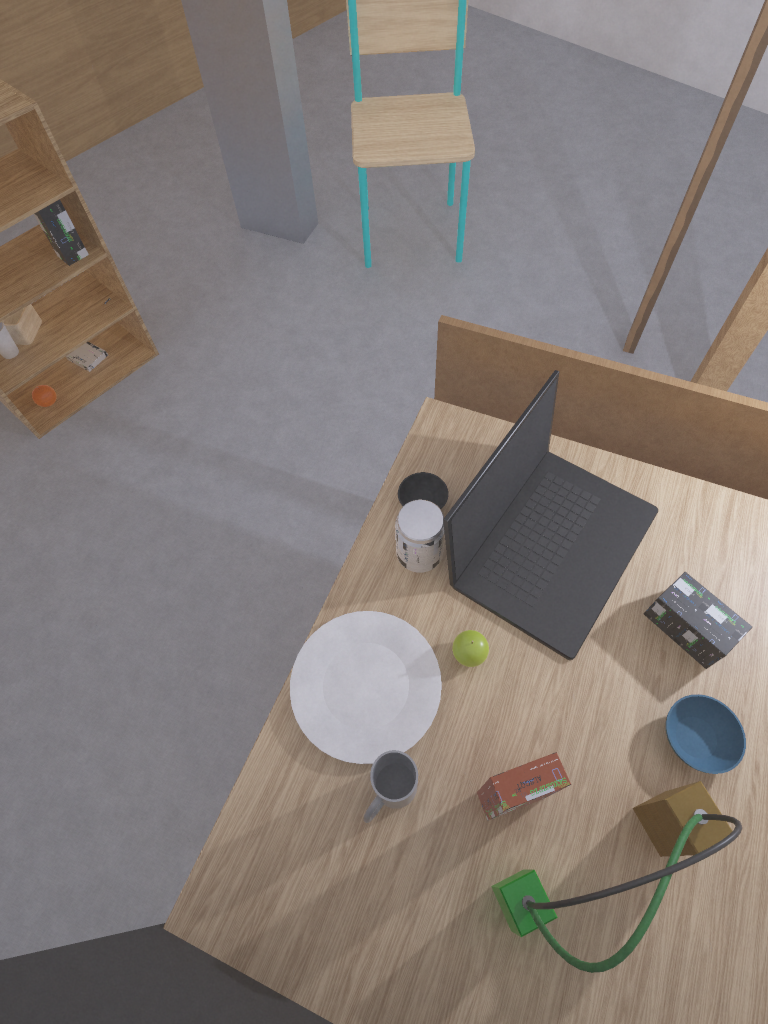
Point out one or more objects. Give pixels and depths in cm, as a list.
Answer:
- mug [392, 782]: 96.0 cm
- bowl [423, 489]: 121.8 cm

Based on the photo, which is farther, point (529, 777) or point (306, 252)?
point (306, 252)

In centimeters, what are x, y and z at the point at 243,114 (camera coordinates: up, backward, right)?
(146.4, -230.4, -51.8)

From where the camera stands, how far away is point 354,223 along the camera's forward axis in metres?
2.769

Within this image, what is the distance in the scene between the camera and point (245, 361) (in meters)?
2.385

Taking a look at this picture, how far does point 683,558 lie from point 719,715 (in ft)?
0.922

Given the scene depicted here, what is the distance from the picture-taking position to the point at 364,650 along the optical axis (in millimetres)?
1064

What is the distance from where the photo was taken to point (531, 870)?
2.715ft

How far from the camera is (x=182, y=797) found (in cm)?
163.4

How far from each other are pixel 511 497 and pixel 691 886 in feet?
2.142

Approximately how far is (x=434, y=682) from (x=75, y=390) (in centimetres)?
193.6

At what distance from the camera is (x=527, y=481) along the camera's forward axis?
1.209 meters

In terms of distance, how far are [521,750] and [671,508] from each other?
0.542 meters

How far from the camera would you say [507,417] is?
1.421 m

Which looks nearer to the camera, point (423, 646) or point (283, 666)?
point (423, 646)

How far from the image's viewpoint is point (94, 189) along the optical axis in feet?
9.716

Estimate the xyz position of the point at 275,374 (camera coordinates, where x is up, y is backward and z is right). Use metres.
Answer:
(0.516, -2.347, -0.407)

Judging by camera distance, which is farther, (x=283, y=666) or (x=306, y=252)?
(x=306, y=252)
